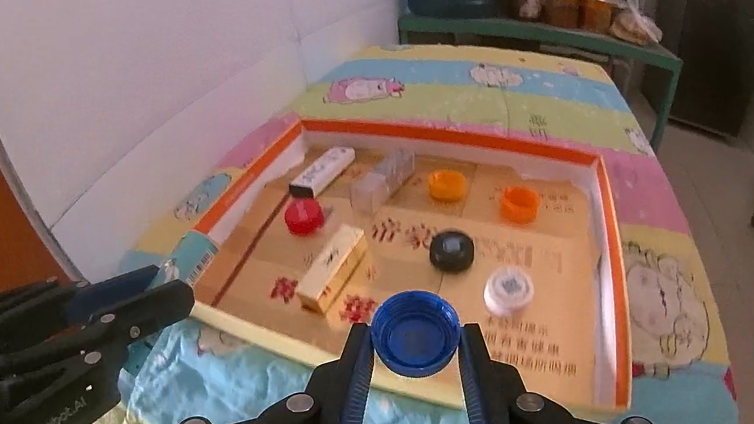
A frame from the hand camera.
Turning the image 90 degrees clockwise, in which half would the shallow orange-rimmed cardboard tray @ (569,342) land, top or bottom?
bottom
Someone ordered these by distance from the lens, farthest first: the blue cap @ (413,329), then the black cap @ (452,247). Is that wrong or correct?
wrong
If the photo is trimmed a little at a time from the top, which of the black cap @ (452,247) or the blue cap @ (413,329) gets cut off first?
the black cap
